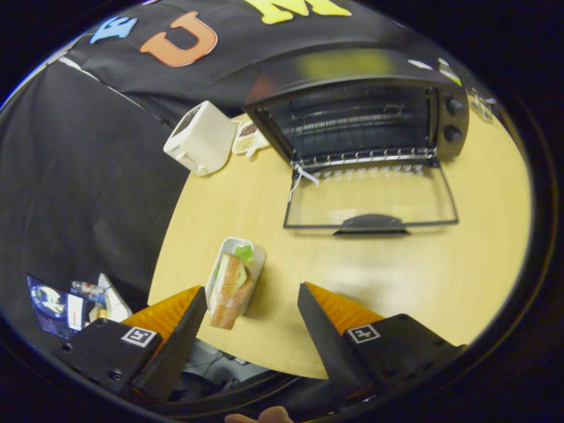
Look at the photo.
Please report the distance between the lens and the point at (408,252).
227 mm

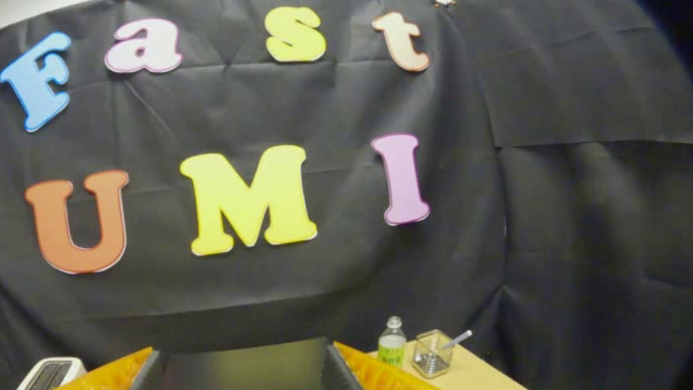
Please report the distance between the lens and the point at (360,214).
976 mm

